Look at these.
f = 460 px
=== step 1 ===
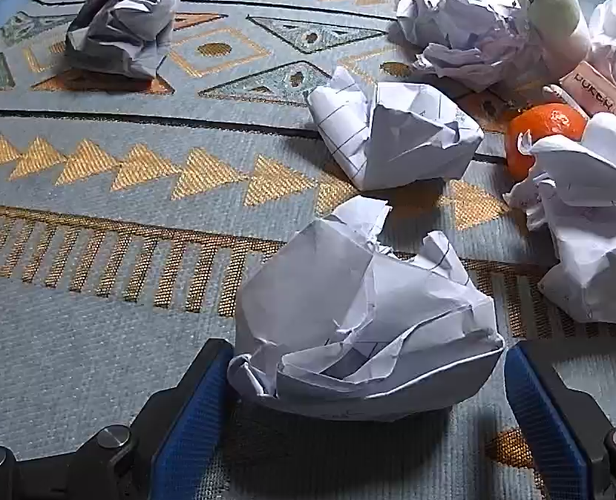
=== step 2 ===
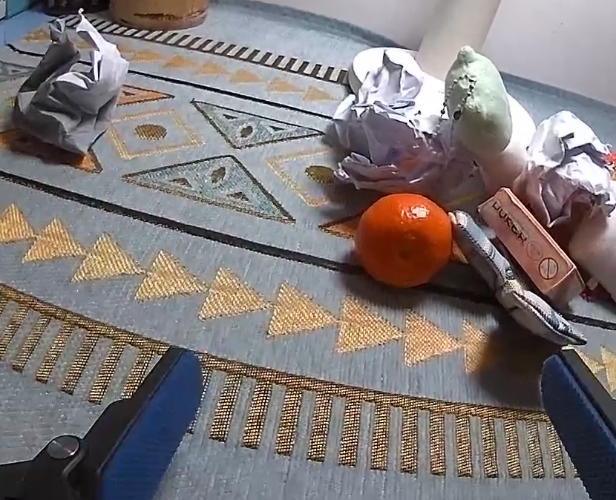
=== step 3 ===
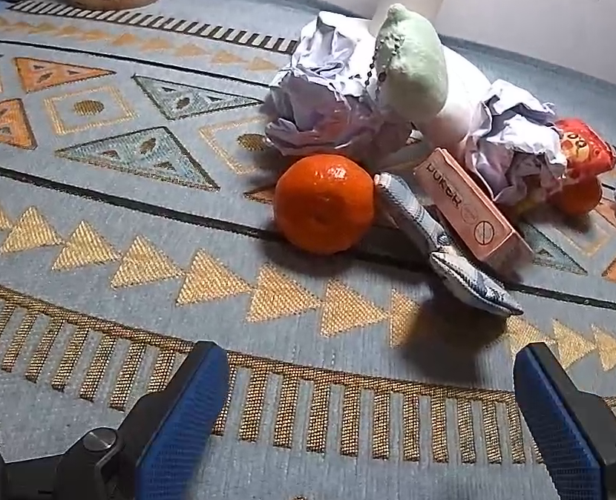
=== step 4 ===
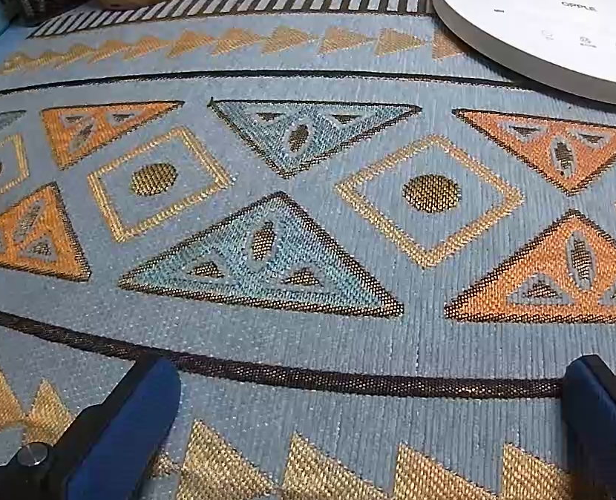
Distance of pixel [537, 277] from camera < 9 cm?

no

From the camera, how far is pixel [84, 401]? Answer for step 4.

11.7 cm

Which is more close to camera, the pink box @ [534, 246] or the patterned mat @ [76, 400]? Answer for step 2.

the patterned mat

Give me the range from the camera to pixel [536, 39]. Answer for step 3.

37.6 cm

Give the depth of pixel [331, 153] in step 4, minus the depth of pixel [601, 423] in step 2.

8.5 cm

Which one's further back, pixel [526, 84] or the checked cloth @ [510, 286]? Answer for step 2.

pixel [526, 84]

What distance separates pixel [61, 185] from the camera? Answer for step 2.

19.6 cm

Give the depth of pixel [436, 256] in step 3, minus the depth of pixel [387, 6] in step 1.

-13.3 cm

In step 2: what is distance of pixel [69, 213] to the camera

18.6 cm

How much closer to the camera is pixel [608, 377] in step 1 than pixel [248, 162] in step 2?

11.0 cm

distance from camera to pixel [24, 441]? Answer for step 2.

11.6 cm

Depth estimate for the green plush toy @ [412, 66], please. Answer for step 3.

17.1 cm

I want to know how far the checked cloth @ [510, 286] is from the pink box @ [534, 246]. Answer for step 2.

3.8 cm

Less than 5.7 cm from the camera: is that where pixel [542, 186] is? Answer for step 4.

no

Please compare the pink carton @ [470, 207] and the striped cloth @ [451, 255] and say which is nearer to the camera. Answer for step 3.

the striped cloth

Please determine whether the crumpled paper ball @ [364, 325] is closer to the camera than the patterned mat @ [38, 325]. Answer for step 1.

yes

